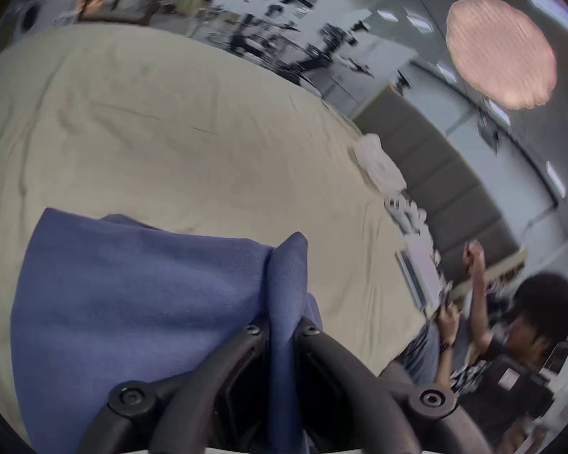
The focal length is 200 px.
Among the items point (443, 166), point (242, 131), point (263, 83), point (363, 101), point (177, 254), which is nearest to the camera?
point (177, 254)

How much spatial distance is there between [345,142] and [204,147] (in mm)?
603

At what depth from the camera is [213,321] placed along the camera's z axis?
12.1cm

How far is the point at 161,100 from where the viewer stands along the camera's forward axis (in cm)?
24.3

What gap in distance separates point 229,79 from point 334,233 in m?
0.478

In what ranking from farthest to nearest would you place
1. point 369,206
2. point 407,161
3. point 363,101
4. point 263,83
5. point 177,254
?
1. point 363,101
2. point 407,161
3. point 263,83
4. point 369,206
5. point 177,254

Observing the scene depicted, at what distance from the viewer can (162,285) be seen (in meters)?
0.116

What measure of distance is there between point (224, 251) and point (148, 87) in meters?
0.338

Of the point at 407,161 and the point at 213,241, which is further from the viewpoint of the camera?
the point at 407,161

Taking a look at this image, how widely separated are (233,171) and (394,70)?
305.0 cm

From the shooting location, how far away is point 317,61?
6.598 ft

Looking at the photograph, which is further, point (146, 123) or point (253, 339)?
point (146, 123)

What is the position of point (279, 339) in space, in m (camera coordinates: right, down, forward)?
(-0.002, 0.055, 0.089)

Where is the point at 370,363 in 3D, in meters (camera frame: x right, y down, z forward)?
(0.112, 0.177, 0.205)

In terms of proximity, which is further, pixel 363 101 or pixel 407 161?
pixel 363 101

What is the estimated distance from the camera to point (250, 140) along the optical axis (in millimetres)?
316

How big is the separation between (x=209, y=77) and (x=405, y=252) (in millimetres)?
661

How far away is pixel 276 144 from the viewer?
36.1 centimetres

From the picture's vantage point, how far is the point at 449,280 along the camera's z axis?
0.622 metres

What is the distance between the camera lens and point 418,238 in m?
0.590

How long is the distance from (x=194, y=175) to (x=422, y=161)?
3.155 ft

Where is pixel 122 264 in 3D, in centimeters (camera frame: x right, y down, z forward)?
(-11.1, 2.5, 10.8)

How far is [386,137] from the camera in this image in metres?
0.930
